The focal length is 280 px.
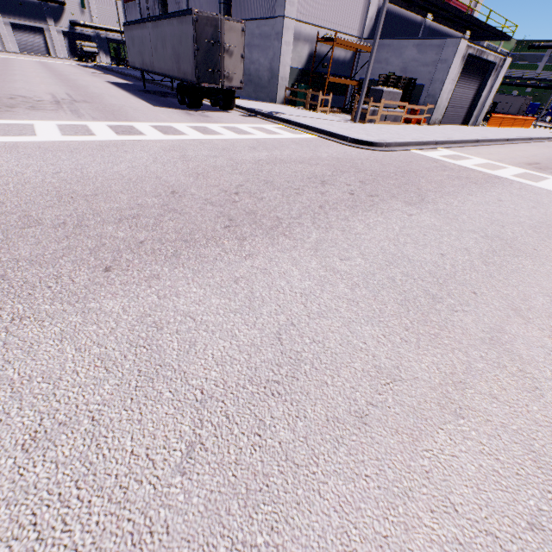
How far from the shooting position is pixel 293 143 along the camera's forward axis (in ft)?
34.3

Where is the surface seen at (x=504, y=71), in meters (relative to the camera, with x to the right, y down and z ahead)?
(18.49, -16.61, 22.38)

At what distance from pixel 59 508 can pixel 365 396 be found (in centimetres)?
204

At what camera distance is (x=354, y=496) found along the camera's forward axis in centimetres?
167

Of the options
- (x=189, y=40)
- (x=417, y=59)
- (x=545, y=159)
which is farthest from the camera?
(x=417, y=59)

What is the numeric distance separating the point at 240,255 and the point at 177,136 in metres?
7.59

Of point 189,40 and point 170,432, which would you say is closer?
point 170,432

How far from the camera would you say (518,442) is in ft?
6.71

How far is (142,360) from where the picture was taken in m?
2.26

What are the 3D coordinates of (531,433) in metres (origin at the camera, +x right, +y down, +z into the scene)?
(1.96, 1.21, 2.12)

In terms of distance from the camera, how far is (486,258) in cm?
443

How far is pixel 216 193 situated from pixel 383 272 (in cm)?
350

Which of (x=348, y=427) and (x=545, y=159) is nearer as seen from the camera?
(x=348, y=427)

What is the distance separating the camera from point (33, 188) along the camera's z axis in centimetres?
471

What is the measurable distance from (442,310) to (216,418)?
108 inches

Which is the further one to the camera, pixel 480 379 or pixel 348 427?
pixel 480 379

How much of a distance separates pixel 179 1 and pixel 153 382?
40.0m

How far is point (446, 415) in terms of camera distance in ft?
7.09

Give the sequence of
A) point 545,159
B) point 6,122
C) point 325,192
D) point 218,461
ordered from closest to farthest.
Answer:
point 218,461
point 325,192
point 6,122
point 545,159

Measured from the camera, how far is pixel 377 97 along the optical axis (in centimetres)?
1647

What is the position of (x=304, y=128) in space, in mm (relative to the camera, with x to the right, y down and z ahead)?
(1396, -7147, 13336)

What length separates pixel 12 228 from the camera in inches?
143

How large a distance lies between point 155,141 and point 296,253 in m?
6.96
